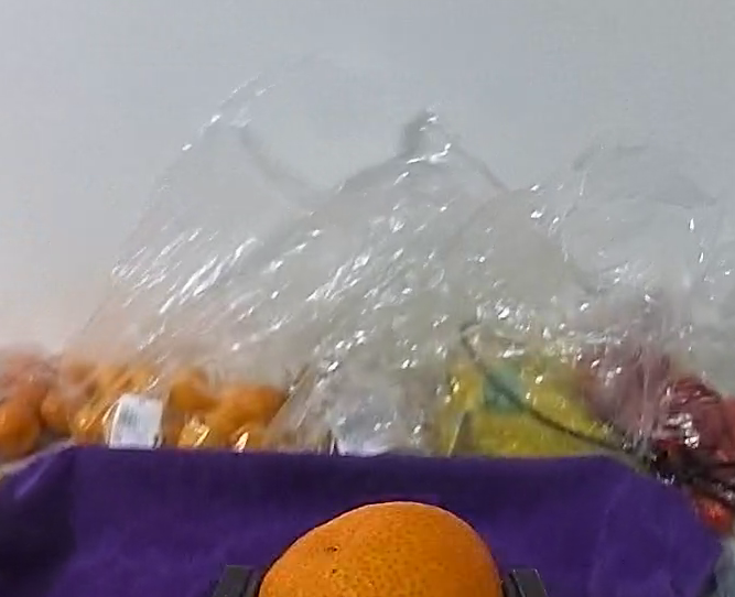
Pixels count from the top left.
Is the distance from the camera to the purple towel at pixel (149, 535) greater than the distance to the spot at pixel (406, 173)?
No.
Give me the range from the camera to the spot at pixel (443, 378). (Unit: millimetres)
~392 millimetres.
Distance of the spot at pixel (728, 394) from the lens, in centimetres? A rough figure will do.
~38 centimetres.
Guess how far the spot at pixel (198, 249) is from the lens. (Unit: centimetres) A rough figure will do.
~43 centimetres.
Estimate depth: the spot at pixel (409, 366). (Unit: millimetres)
~401 millimetres.
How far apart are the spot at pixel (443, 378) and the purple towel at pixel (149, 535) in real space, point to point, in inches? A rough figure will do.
~8 inches.
